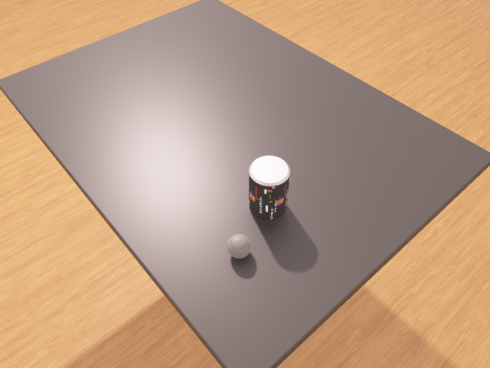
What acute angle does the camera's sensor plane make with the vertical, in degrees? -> About 49 deg
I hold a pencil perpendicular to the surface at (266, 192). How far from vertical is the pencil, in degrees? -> About 90 deg
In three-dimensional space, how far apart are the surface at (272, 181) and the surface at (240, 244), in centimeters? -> About 12 cm
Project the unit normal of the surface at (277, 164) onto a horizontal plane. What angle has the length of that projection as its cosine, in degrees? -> About 90 deg
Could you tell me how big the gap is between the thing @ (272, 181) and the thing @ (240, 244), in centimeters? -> About 6 cm
